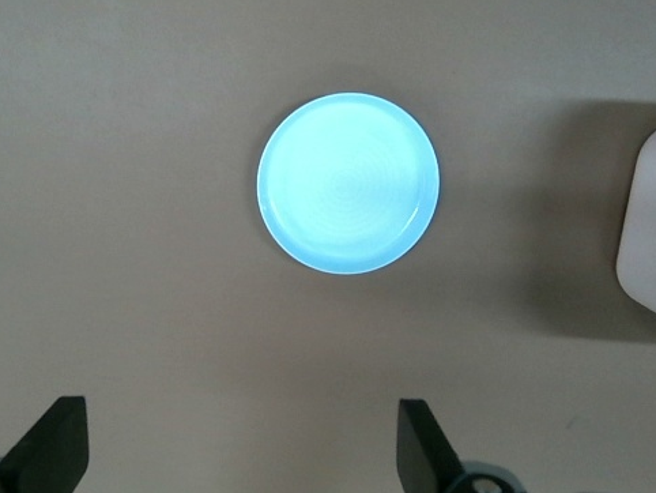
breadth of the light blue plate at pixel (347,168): 18.5 centimetres
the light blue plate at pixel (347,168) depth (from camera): 54.9 centimetres
